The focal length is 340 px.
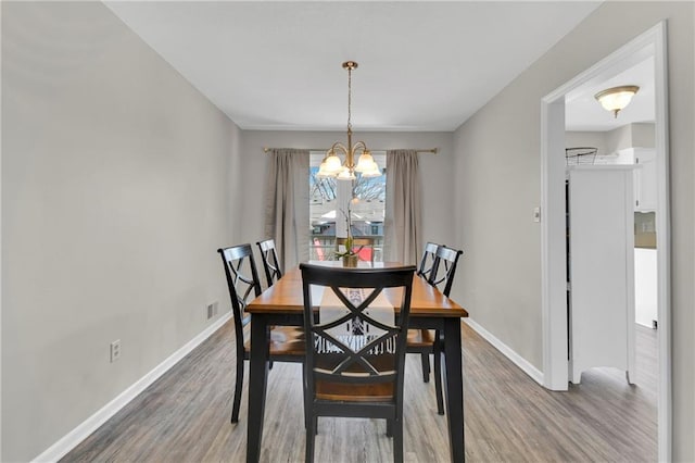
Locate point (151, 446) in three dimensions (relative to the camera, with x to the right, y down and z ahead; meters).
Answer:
(-1.04, 1.14, 1.82)

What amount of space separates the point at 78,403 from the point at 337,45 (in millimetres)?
2702

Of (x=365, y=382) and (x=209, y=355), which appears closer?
(x=365, y=382)

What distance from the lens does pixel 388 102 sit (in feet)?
11.7

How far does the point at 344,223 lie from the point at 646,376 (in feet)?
11.1

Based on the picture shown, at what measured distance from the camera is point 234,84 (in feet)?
10.3

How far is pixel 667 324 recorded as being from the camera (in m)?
1.54

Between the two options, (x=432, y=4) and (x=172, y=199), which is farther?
(x=172, y=199)

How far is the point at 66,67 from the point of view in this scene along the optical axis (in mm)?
1761

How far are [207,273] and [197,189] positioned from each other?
2.85 ft

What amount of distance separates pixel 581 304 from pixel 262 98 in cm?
333

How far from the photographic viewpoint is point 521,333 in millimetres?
2869

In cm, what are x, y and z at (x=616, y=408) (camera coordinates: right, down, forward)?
(173, 114, 221)

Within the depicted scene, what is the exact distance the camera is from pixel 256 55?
2594 mm

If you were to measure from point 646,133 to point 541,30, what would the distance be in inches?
126

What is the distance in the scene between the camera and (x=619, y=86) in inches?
120

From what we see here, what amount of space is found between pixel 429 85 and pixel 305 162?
1990 millimetres

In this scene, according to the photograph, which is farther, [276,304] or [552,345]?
[552,345]

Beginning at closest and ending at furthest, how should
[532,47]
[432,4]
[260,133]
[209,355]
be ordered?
[432,4] < [532,47] < [209,355] < [260,133]

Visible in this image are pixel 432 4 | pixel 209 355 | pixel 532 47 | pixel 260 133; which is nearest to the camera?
pixel 432 4

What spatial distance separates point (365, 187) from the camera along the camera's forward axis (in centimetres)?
472

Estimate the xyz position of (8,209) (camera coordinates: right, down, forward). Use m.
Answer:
(-1.45, -0.10, 1.47)

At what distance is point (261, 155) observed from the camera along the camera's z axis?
461 centimetres
